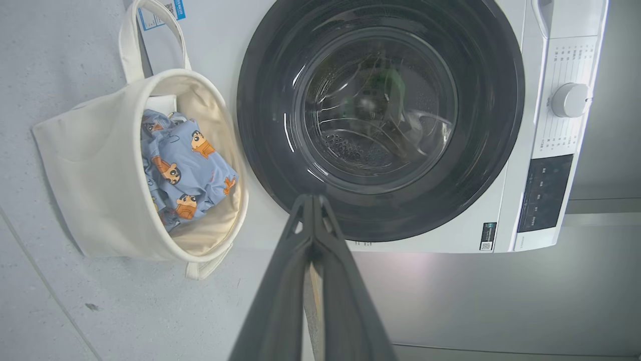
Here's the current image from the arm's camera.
larger camera distance the point at (120, 101) or the point at (396, 111): The point at (396, 111)
larger camera distance the point at (510, 24) or the point at (379, 186): The point at (379, 186)
larger camera distance the point at (259, 222) or the point at (535, 144): The point at (259, 222)
the point at (356, 106) depth from viewpoint: 18.9 in
